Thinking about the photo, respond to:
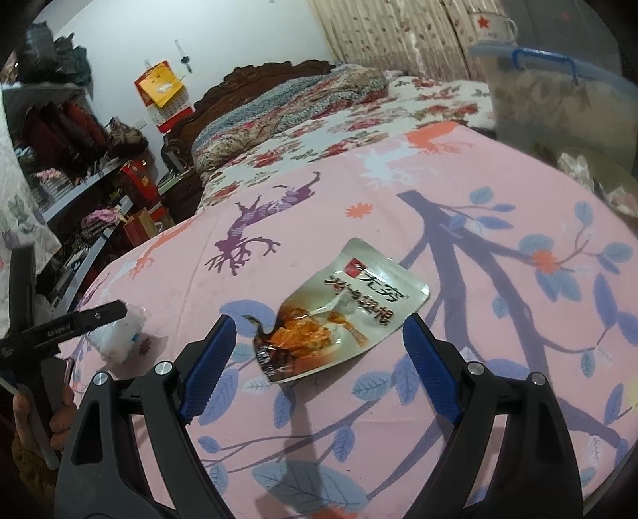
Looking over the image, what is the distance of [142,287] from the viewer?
336 millimetres

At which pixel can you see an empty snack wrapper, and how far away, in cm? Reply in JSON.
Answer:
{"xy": [339, 311], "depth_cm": 16.8}

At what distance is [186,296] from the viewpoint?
0.265m

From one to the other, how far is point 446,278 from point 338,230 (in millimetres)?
127

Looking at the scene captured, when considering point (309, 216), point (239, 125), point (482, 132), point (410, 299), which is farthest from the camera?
point (239, 125)

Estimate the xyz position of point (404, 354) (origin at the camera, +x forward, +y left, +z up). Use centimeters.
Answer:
(13.9, -5.4, -6.1)

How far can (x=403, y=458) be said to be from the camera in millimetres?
92

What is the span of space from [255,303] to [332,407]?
0.122 m

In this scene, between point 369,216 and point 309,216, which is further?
point 309,216

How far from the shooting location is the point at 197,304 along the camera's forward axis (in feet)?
0.807

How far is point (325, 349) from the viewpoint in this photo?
14.8 cm

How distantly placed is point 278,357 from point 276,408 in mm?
38

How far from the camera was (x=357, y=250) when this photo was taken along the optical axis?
20.4cm

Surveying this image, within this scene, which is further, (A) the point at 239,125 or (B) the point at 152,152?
(B) the point at 152,152

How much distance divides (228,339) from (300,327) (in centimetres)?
6.3

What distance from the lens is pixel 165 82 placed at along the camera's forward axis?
4.766 ft

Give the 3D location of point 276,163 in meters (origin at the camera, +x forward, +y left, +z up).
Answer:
(0.832, 0.151, 0.337)

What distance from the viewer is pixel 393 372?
133 mm
